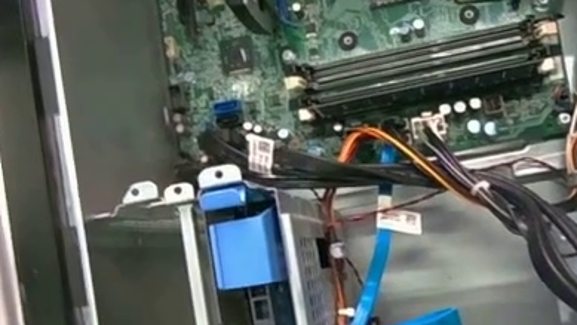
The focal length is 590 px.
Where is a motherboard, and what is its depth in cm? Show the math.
Pixel: (331, 5)
Endpoints: (162, 17), (556, 17)
Size in pixels = 556 − 162 = 394 px
Actual size ≈ 24.9 cm
Distance from the camera = focal length × actual size / size in pixels = 590 × 24.9 / 394 = 37.3 cm
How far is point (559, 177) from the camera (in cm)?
35.3
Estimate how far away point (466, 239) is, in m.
0.37
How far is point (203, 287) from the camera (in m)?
0.23
